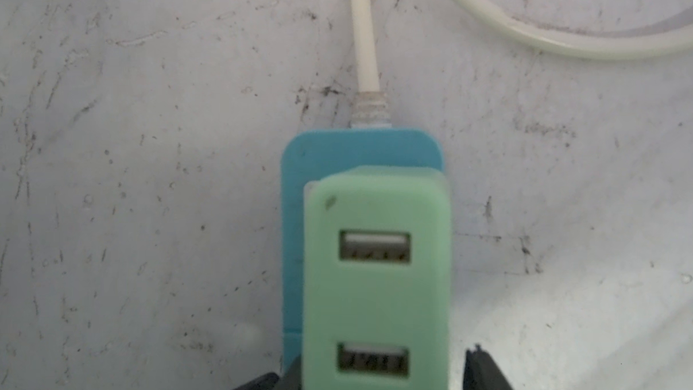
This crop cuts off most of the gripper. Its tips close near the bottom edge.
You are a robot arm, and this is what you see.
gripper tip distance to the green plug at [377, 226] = 48 millimeters.
